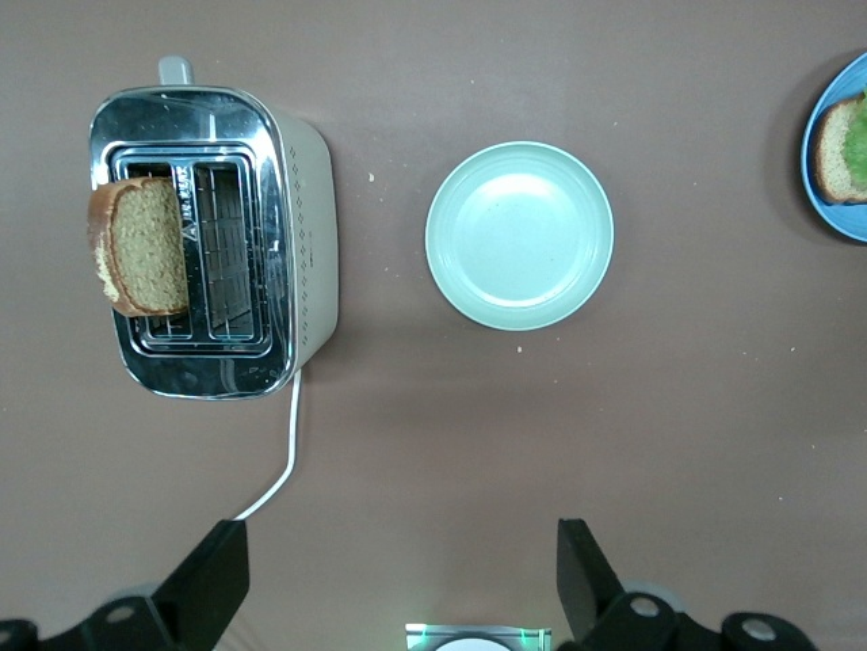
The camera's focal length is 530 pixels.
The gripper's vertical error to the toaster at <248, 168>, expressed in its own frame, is 16 centimetres up.
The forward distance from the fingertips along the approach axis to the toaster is 25 centimetres.
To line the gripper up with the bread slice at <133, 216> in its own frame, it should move 21 centimetres left and 13 centimetres up.
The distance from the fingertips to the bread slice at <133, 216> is 34 centimetres.
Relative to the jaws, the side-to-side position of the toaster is 13 centimetres left.
